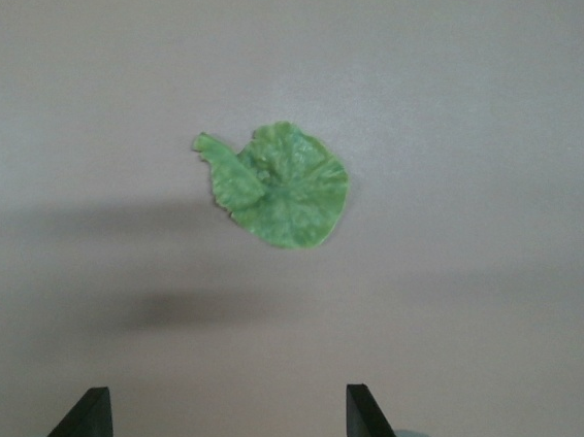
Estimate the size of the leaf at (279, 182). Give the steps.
Real size ≈ 14.3 cm
Endpoints: (202, 132), (336, 220)
Apparent size = √((336 − 202)² + (220 − 132)²) = 160 px
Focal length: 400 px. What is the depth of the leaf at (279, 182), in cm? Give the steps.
Distance = focal length × real size ÷ apparent size = 400 × 14.3 ÷ 160 = 35.8 cm
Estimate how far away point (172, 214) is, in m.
0.369
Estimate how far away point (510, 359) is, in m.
0.400
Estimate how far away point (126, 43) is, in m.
0.342
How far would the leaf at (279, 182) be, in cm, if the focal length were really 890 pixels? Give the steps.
Distance = focal length × real size ÷ apparent size = 890 × 14.3 ÷ 160 = 79.5 cm
